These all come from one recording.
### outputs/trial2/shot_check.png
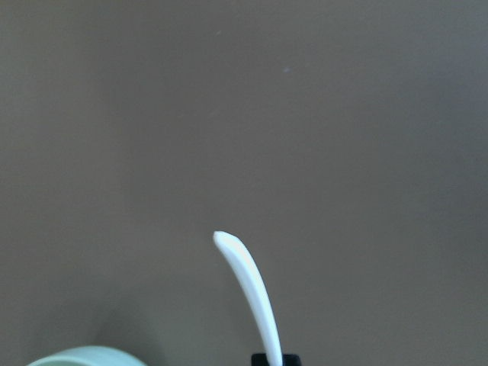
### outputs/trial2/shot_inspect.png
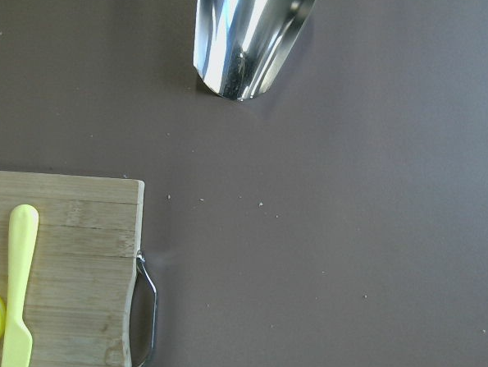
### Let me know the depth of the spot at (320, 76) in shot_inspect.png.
33.7 cm

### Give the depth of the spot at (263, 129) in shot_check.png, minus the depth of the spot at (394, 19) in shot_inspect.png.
-9.4 cm

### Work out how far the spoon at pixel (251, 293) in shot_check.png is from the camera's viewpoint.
25.3 cm

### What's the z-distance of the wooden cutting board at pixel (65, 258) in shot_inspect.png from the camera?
31.1 cm

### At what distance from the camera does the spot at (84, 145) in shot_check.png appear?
28.2 cm

